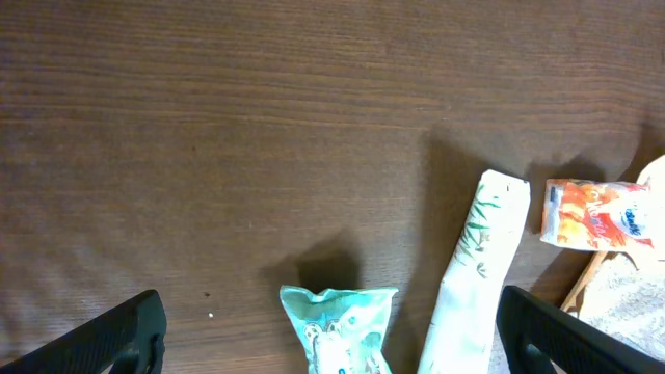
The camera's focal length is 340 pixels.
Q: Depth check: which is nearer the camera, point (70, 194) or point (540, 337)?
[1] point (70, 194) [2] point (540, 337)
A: [2]
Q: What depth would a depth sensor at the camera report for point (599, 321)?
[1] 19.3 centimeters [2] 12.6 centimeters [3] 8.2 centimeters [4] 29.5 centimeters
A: [4]
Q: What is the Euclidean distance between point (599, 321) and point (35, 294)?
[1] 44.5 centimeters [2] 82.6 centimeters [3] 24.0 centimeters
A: [1]
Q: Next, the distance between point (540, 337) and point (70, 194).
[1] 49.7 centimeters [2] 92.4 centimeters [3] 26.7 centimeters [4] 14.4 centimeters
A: [3]
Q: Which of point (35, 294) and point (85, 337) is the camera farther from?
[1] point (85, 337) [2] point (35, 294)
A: [2]
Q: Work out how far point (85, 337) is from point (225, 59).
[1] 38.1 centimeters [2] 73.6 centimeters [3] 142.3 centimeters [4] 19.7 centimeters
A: [4]
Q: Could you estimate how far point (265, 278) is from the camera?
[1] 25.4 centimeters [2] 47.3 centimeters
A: [1]
